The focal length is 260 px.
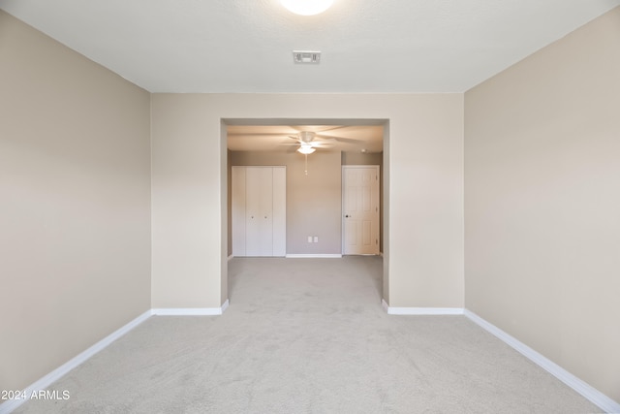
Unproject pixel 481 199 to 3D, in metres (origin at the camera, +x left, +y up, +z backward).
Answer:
(-1.75, 0.08, -2.68)

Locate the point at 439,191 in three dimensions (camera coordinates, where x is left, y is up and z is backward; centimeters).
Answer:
(-145, 17, -295)

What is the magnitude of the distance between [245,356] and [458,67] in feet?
10.1

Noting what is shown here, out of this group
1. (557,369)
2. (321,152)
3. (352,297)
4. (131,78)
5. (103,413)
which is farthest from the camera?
(321,152)

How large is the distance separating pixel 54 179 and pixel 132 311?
4.80 ft

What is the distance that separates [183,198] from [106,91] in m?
1.17

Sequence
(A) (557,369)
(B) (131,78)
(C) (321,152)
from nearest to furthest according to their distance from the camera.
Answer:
(A) (557,369) < (B) (131,78) < (C) (321,152)

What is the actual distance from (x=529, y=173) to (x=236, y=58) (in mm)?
2578

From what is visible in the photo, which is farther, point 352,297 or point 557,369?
point 352,297

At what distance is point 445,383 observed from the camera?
1.82 meters

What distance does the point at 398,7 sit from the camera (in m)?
1.56

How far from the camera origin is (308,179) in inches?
239

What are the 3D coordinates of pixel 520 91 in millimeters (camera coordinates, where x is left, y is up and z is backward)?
(-1783, 976, -2221)

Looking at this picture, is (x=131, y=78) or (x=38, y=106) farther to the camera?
(x=131, y=78)

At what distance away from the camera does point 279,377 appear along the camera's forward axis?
1881mm

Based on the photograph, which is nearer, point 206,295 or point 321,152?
point 206,295

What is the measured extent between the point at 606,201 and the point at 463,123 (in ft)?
5.22

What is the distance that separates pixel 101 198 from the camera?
228cm

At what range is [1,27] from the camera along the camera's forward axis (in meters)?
1.58

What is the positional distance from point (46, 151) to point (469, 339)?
3704 mm

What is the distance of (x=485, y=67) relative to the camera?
2334 mm

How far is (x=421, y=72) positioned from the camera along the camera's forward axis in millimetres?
2414

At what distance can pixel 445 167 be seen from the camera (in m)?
2.94
